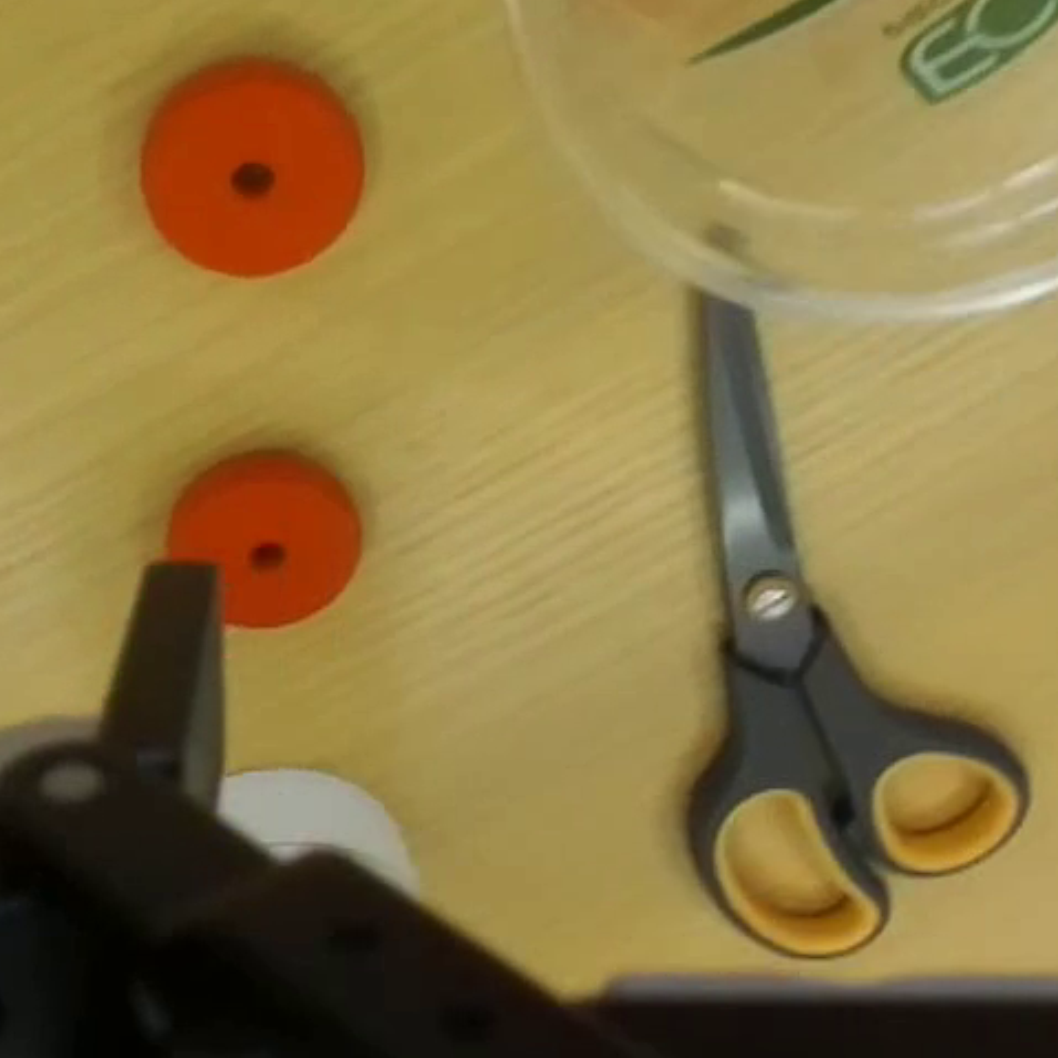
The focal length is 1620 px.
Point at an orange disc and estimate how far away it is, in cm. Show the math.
Pixel: (255, 171)
Endpoints: (142, 167), (363, 167)
Span in the image = 363 - 142 = 221 px
True span ~ 3.6 cm
Depth = focal length * true span / span in the image = 1620 * 3.6 / 221 = 26.4 cm
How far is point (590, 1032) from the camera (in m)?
0.083
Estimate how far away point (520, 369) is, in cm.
30.6
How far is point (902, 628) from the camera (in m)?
0.354
